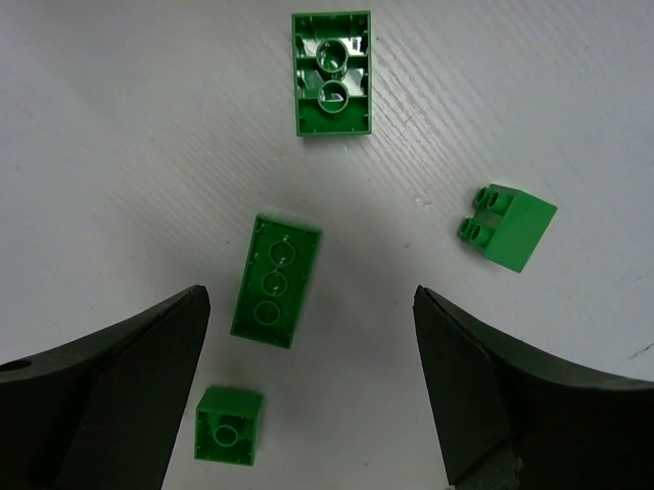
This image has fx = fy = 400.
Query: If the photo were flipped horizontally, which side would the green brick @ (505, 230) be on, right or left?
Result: Left.
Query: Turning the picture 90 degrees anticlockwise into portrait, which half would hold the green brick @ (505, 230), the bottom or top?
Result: Top.
